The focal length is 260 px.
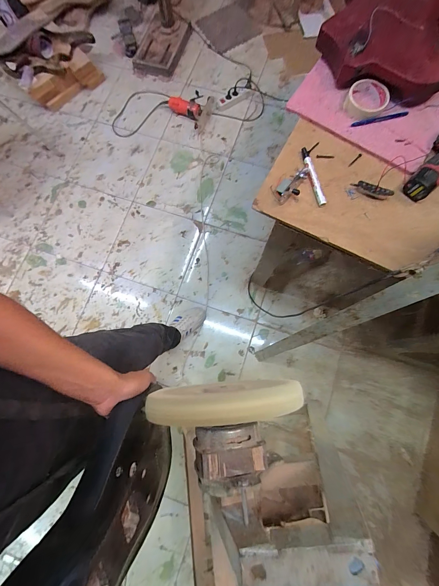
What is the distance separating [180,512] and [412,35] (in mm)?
1619

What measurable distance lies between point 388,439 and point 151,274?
1.249 m

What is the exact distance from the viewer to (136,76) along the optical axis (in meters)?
1.487

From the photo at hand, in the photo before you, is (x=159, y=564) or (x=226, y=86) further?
(x=226, y=86)

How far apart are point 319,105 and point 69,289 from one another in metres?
1.243

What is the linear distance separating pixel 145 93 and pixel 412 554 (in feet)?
7.989

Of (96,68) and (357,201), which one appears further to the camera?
(96,68)

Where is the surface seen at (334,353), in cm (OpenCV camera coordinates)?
(51.5, 27.2, 117.9)

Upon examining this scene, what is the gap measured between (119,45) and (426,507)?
8.384 ft

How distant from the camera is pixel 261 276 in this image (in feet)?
3.639

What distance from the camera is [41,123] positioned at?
1.482 metres

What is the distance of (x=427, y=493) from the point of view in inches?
38.68

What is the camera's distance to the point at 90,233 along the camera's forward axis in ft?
4.259

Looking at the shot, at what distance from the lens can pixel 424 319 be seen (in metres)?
1.052

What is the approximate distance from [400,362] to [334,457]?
2.615ft

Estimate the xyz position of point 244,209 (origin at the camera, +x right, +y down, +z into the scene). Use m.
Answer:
(0.127, -0.416, 1.319)

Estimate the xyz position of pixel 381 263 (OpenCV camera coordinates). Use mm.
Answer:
(326, -58, 531)

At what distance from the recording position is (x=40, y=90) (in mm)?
1353

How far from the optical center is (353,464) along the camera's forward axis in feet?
3.477

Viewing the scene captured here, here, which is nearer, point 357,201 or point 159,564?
point 357,201

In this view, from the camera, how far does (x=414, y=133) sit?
58.6 centimetres

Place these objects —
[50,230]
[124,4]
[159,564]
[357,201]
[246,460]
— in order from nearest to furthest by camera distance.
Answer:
1. [246,460]
2. [357,201]
3. [159,564]
4. [50,230]
5. [124,4]

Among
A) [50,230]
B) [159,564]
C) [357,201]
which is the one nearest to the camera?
[357,201]
